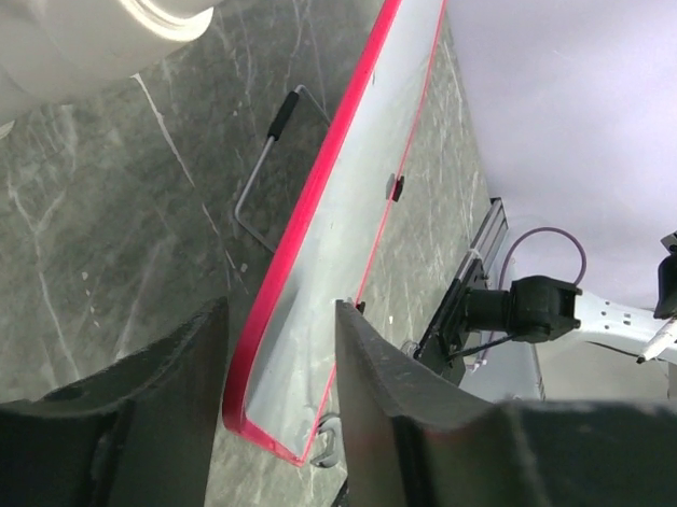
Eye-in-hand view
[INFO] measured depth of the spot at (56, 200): 24.6 cm
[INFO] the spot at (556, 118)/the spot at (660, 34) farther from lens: the spot at (556, 118)
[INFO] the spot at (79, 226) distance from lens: 25.6 cm
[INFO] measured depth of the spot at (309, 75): 44.5 cm
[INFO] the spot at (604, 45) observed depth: 72.5 cm
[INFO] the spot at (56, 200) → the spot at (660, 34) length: 80.3 cm
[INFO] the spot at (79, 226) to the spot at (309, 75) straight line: 27.3 cm
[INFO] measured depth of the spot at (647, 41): 70.0 cm
